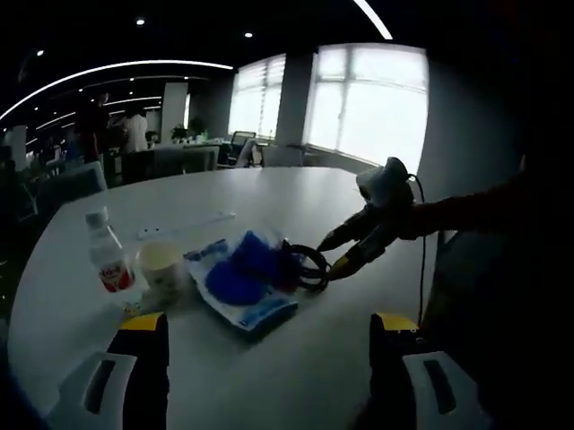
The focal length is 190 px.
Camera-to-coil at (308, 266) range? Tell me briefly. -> The coil at (308, 266) sits about 15.4 inches away.
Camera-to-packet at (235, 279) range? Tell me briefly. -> The packet at (235, 279) sits about 12.8 inches away.
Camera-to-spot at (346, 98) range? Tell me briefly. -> The spot at (346, 98) sits about 84.3 inches away.
